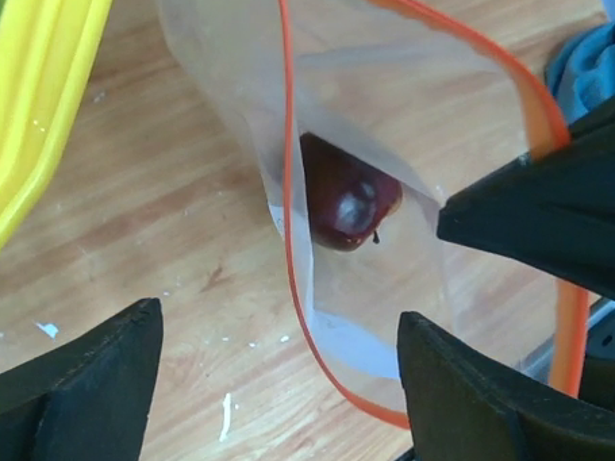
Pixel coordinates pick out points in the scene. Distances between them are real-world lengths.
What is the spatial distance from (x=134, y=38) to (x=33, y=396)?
347mm

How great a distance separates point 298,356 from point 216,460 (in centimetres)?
9.6

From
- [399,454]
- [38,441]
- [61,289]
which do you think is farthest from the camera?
[399,454]

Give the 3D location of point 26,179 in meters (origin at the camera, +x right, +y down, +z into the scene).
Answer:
(-0.067, -0.012, 0.122)

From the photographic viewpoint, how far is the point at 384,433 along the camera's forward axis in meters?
0.428

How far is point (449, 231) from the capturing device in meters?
0.192

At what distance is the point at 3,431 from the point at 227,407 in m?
0.329

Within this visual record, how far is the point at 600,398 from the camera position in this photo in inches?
18.08

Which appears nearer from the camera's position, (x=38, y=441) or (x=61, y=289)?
(x=38, y=441)

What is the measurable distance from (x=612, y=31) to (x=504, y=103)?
0.418 ft

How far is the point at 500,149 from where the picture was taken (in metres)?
0.506

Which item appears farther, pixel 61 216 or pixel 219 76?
pixel 219 76

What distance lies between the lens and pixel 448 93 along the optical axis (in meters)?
0.485

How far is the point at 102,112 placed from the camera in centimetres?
35.8

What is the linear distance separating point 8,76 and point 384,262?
0.350 metres

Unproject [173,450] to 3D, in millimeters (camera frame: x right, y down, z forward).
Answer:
(-94, 154, 358)

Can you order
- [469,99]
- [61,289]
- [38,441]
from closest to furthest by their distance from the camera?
[38,441] < [61,289] < [469,99]

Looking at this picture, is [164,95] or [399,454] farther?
[399,454]

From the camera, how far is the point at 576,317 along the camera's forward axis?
0.190 m

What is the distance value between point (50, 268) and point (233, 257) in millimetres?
125

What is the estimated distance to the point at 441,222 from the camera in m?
0.192

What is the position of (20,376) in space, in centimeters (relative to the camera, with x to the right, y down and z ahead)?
(-4.9, 2.5, 8.7)

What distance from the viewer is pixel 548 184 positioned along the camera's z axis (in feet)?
0.543
